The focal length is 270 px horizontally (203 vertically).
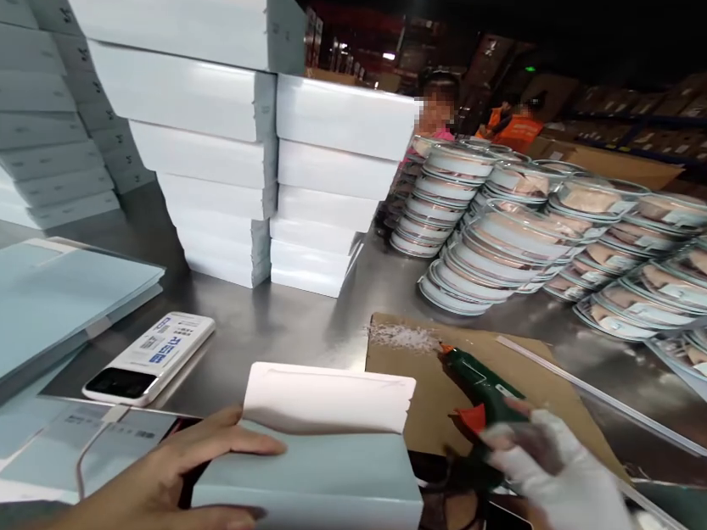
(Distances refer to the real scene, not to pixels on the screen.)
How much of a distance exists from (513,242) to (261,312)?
0.48 meters

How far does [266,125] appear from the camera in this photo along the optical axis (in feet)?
0.88

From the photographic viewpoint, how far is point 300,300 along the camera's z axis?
530 mm

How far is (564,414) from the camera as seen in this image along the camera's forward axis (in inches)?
14.75

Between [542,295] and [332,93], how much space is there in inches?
29.05

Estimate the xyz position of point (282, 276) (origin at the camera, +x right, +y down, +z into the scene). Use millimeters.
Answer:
(-174, 38, 658)

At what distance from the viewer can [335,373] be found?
0.22m

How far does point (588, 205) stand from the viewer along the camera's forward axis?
0.46 metres

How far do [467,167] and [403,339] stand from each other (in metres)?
0.47

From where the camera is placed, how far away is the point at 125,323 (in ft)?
1.34

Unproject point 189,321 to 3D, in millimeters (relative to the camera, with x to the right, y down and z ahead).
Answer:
(-234, 108, 378)

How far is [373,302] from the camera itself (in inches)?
28.17

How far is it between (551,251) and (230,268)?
51.8 cm

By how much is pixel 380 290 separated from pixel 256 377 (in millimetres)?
537

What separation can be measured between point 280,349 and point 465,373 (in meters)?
0.34

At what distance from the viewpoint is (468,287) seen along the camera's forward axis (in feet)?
1.64

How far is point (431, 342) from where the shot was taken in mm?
449

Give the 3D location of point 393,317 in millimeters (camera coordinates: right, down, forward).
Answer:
(72, 129, 491)
